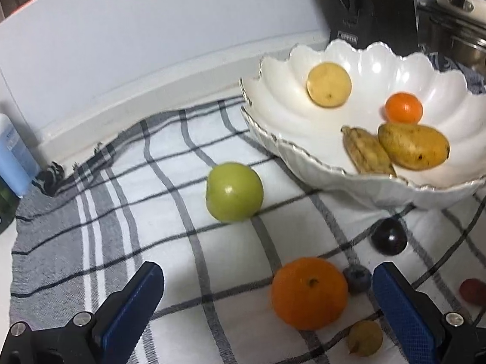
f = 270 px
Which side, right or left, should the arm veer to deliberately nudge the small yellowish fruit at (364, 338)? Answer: right
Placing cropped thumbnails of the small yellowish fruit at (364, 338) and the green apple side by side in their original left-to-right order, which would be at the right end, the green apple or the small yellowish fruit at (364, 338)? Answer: the small yellowish fruit
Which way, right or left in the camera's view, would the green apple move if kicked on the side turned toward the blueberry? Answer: left
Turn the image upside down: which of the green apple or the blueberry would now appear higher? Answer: the blueberry
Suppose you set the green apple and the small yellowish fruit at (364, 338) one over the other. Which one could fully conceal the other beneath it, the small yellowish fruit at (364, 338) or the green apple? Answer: the green apple
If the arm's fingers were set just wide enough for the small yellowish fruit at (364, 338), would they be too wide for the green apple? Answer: no
